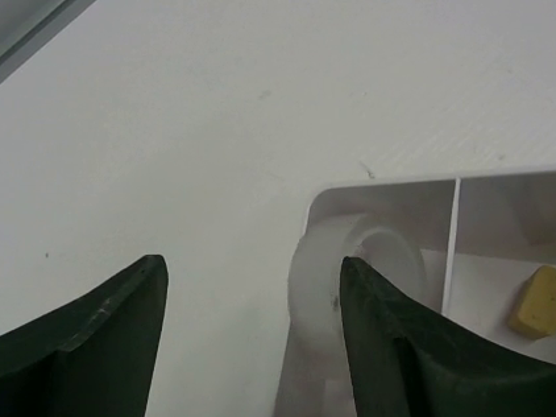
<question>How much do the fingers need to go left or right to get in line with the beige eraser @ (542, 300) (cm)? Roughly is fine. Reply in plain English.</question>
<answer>For the beige eraser @ (542, 300): 10 cm to the right.</answer>
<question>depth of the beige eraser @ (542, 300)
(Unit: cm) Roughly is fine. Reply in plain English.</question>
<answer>19 cm or so.</answer>
